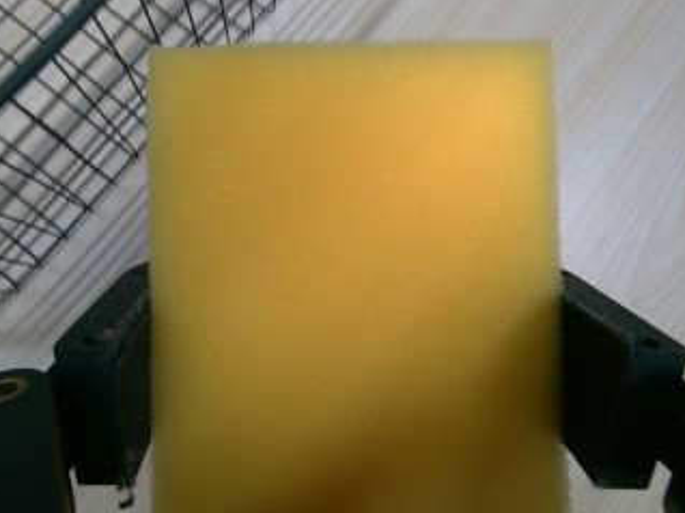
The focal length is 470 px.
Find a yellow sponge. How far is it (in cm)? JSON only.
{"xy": [352, 276], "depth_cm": 7.6}
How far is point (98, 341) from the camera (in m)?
0.07
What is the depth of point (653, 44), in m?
0.19
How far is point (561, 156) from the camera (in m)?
0.19
